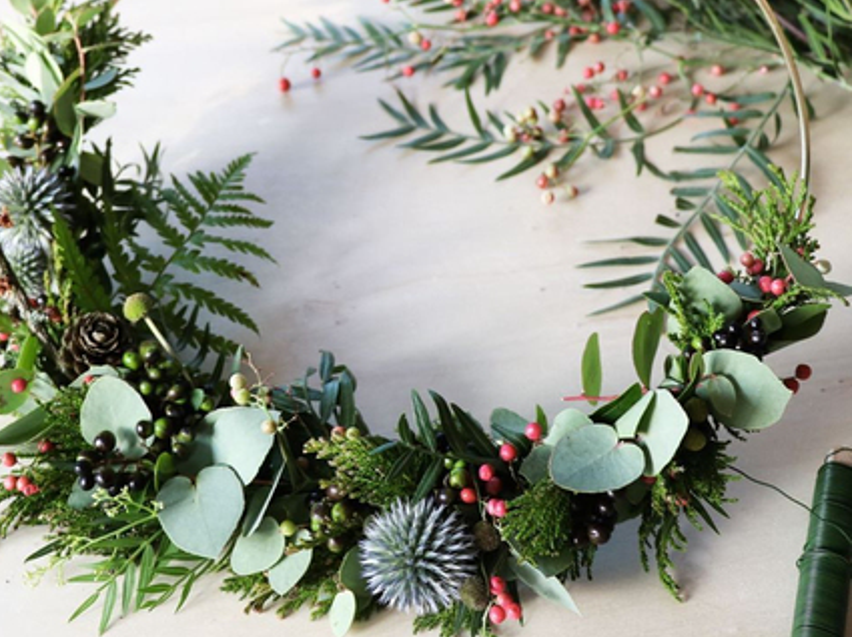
Q: depth of the spiky thistle flower at (417,555)
Roughly is fine.
A: 25 inches
Q: Let me check the distance from the brown pine cone at (93,341) to the spiky thistle flower at (417,555). Roughly is fine.
A: 6 inches
Q: For the log: distance between the spot at pixel (490,117) and the spot at pixel (91,327)? Roughly is fine.
A: 9 inches
Q: Tell me the distance from the camera to the brown pine cone at (93,341). Roughly is fine.
A: 26 inches
